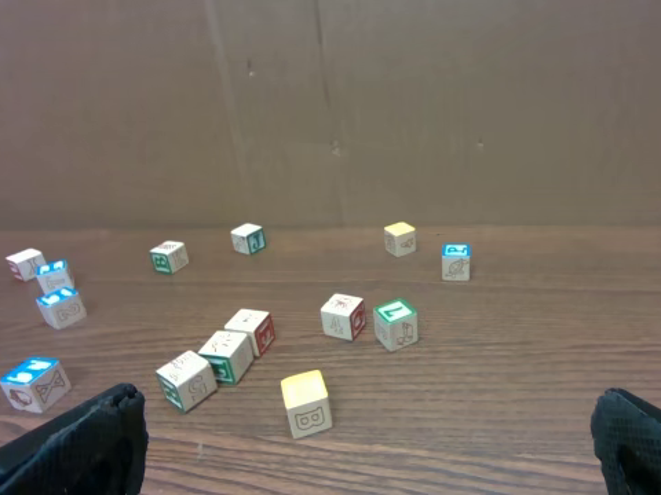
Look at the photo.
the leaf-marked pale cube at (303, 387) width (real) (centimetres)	2.9
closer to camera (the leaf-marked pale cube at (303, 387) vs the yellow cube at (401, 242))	leaf-marked pale cube
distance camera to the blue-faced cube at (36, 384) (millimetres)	349
